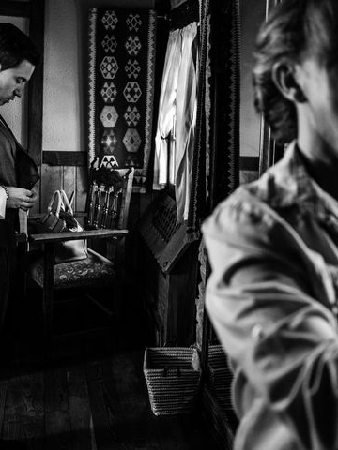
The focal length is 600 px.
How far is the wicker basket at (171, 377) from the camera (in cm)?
293.0
